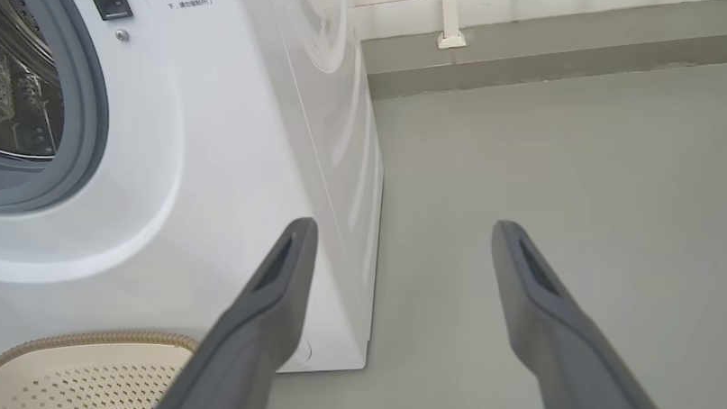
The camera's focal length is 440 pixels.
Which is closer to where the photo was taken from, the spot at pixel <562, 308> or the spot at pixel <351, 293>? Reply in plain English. The spot at pixel <562, 308> is closer to the camera.
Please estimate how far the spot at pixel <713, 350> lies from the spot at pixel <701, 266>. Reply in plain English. Around 12.6 cm.
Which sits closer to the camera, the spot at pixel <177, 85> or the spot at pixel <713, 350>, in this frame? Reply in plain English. It looks like the spot at pixel <177, 85> is nearer.
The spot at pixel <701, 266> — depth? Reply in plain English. Looks like 56.2 cm.
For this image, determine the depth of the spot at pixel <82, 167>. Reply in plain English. 38.3 cm.
